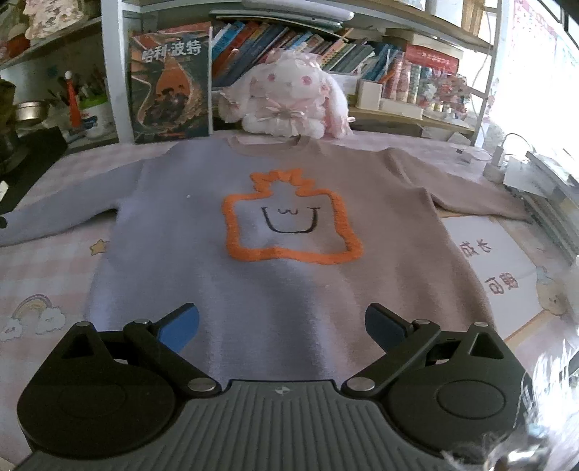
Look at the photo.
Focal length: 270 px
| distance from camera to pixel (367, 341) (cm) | 18.6 |
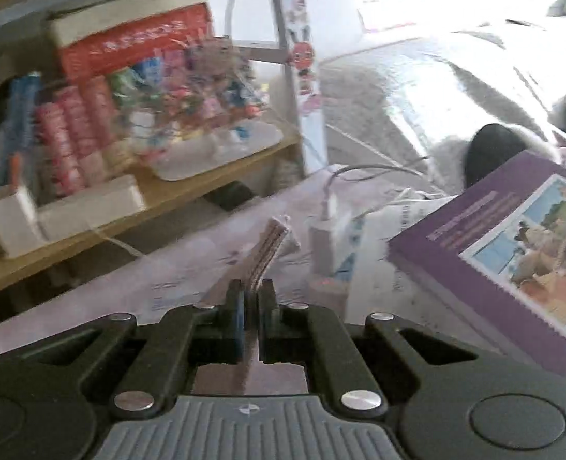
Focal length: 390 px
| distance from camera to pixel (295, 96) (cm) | 45.1 |
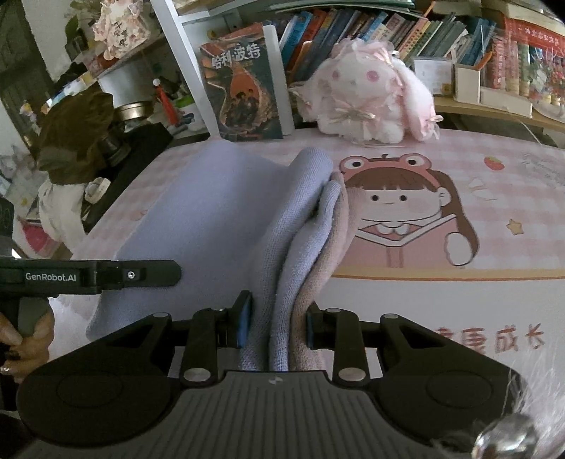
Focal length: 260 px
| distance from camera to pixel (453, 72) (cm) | 34.5 |
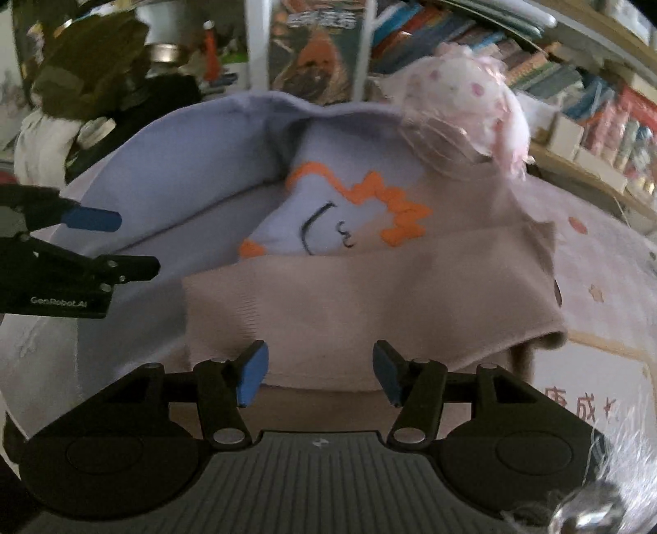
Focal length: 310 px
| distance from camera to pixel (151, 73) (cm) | 55.5 |
